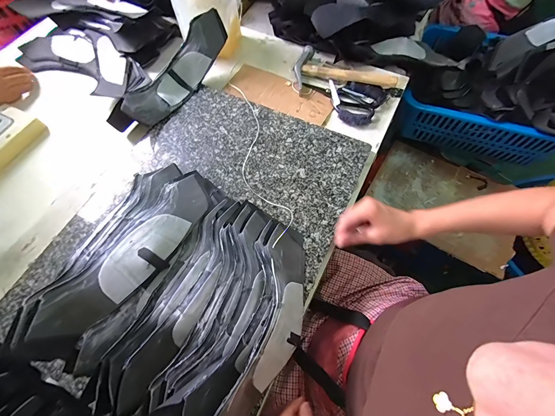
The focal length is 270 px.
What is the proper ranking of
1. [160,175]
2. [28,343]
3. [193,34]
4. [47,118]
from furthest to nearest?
[47,118], [193,34], [160,175], [28,343]

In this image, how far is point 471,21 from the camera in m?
0.922

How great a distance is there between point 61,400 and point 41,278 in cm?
19.3

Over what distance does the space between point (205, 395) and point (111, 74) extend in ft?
2.416

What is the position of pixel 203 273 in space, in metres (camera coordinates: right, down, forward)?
(-0.110, 0.096, 0.394)

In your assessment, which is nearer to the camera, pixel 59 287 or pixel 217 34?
pixel 59 287

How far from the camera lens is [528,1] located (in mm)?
842

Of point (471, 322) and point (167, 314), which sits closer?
point (471, 322)

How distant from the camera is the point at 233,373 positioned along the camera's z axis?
36.5 centimetres

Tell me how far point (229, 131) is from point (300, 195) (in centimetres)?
21.2

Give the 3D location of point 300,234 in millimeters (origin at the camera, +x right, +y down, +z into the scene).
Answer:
(41, 47, 471)

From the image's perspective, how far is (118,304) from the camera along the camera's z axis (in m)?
0.380

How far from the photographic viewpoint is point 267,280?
0.384 meters

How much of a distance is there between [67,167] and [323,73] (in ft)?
1.993

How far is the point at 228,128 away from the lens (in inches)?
22.70

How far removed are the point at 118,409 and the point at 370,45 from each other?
2.858ft

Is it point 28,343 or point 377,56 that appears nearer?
point 28,343

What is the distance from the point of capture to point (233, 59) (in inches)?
28.43

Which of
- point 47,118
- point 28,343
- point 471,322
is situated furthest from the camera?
point 47,118

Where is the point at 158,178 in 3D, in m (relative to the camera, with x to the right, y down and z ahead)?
(-0.205, -0.050, 0.458)

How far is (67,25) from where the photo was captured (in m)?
0.727

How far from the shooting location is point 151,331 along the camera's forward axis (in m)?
0.371

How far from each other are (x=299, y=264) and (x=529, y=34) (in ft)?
2.546
